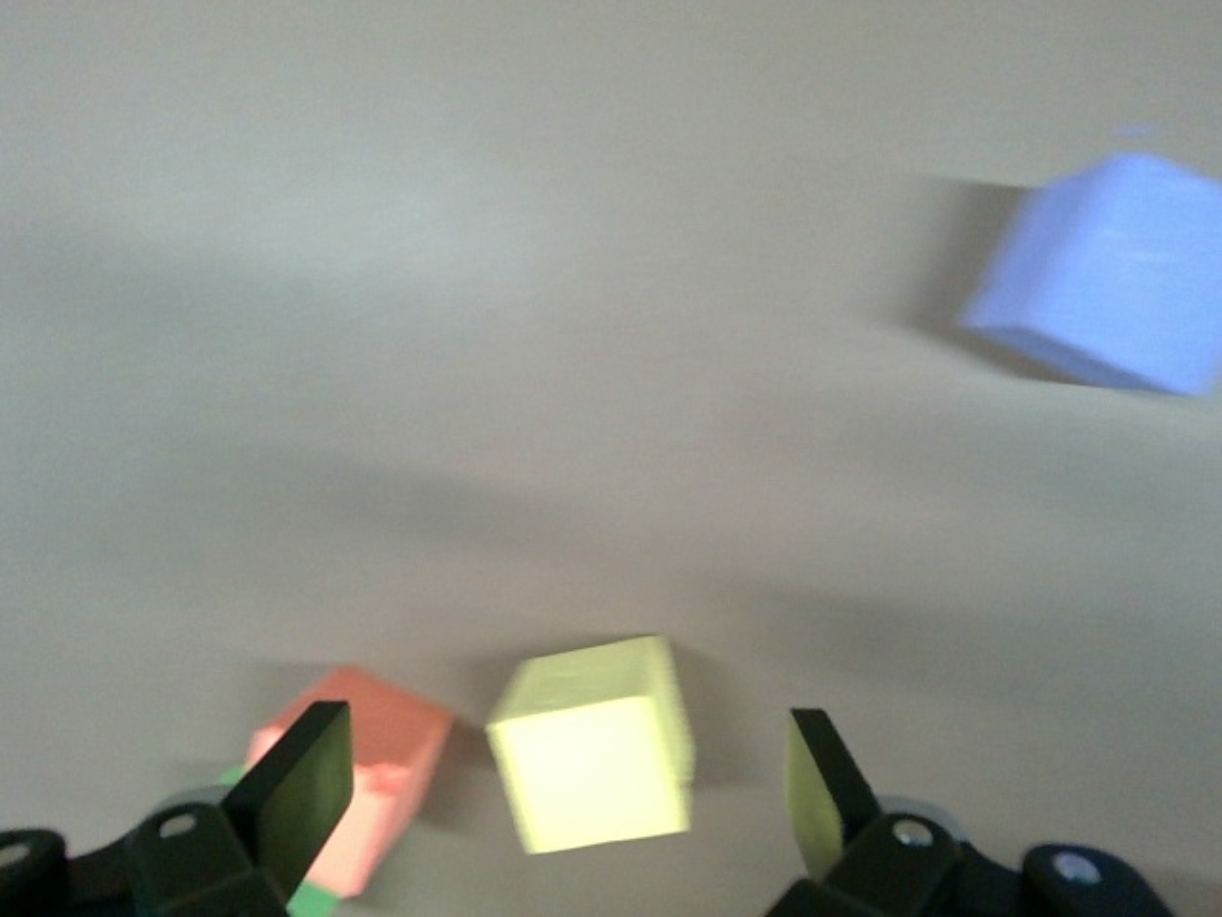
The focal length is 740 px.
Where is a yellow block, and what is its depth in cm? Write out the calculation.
Position in the image: (594, 746)
Opposite edges: (572, 652), (611, 841)
Size in the image = √((611 − 572)² + (841 − 652)²) = 193 px
Actual size ≈ 7.9 cm
Depth = focal length × actual size ÷ size in the image = 740 × 7.9 ÷ 193 = 30.3 cm
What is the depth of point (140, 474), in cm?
35.4
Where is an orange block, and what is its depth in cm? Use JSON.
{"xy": [371, 774], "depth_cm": 30.0}
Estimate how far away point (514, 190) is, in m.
0.310
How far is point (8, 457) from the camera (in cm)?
36.1
